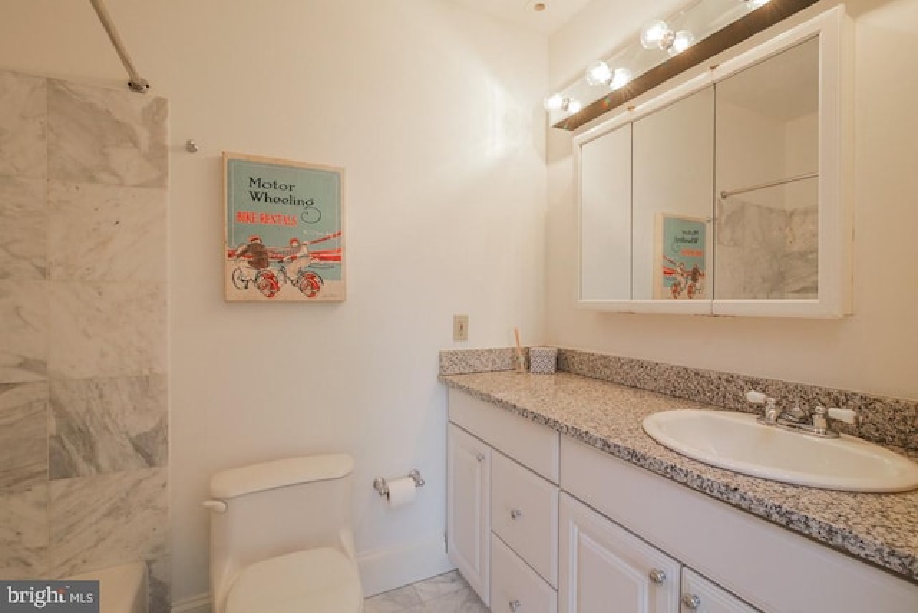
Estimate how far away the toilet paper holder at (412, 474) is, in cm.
165.2
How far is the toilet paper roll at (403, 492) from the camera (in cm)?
160.8
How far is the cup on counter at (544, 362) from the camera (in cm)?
184.2
